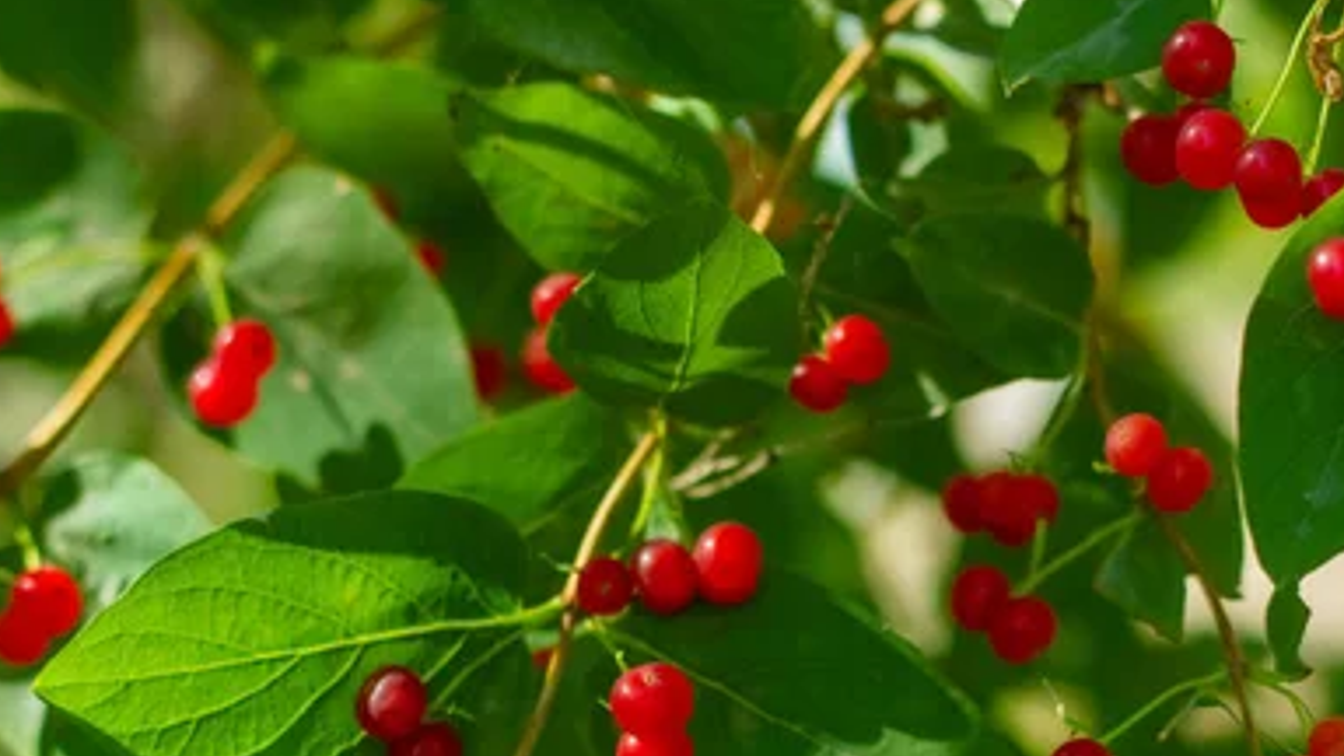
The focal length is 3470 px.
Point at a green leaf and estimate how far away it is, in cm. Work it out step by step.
Location: (302, 642)
Opposite edges: (61, 708), (526, 572)
Size in pixels = sqrt((526 - 61)^2 + (708 - 572)^2) = 484 px
Real size ≈ 5.0 cm
Depth = focal length * real size / size in pixels = 3470 * 5.0 / 484 = 35.8 cm
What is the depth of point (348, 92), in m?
0.440
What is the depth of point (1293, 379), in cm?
34.5
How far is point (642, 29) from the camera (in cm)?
37.4
